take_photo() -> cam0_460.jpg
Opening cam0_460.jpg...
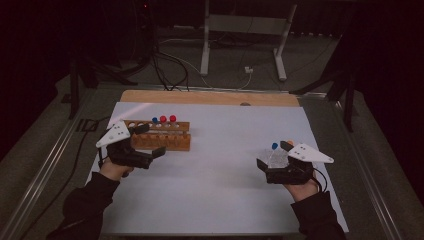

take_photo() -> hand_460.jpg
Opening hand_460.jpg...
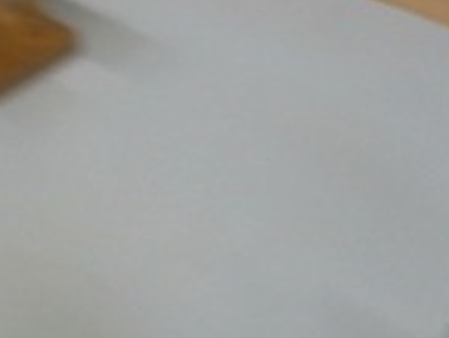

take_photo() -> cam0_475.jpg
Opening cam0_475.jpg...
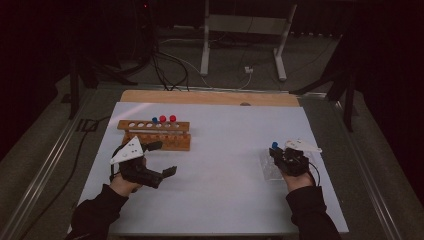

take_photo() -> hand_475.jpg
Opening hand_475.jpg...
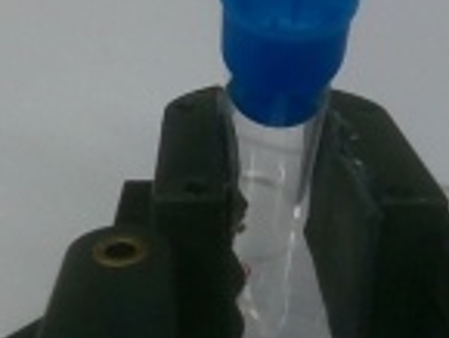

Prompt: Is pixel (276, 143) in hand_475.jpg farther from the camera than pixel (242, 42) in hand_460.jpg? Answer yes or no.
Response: no

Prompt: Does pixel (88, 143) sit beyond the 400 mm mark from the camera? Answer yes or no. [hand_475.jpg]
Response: no

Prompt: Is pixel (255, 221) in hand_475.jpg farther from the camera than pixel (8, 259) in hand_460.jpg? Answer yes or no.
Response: no

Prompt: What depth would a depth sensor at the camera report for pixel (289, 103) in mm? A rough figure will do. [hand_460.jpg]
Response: 367

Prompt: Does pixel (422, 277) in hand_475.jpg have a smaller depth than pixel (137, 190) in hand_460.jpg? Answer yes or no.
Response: yes

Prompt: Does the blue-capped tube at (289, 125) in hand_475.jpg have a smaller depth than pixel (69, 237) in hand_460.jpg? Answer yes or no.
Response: yes

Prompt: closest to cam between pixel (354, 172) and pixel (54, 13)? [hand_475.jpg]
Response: pixel (354, 172)

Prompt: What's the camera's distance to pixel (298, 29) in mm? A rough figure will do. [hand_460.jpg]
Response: 421

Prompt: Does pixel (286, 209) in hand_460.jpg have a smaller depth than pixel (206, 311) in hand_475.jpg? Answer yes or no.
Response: no

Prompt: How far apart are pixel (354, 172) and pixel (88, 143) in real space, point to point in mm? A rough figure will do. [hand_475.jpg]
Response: 143

